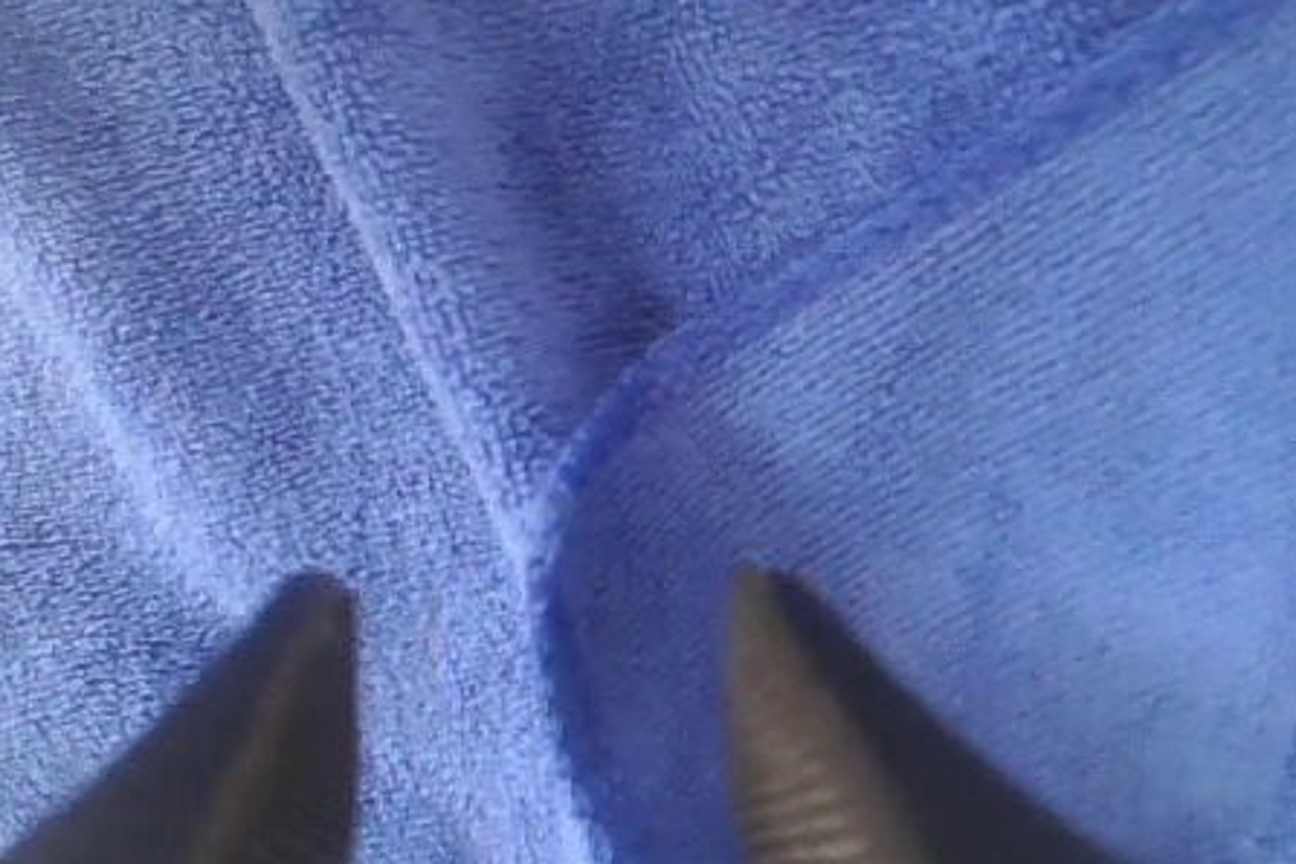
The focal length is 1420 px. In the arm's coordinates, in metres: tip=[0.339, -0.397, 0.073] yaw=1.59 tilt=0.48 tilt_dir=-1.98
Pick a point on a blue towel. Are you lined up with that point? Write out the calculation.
Blue towel: at (534, 143)
Spot straight below the gripper: (583, 634)
Offset right in the image: about -0.013 m
Offset up in the image: about 0.043 m
Image right, in the arm's axes = (cos(yaw), sin(yaw)) = (cos(1.59), sin(1.59)) = (-0.019, 1.000)
Image up, in the arm's axes = (-sin(yaw), cos(yaw)) = (-1.000, -0.019)
Move = offset right * image right + offset up * image up = -0.013 * (-0.019, 1.000) + 0.043 * (-1.000, -0.019) = (-0.043, -0.014) m
New position = tip + move = (0.339, -0.397) + (-0.043, -0.014) = (0.296, -0.411) m
Length of the move = sqrt((-0.043)^2 + (-0.014)^2) = 0.045 m
Lined up (within 0.02 m)? 0.045 >= 0.02, so no
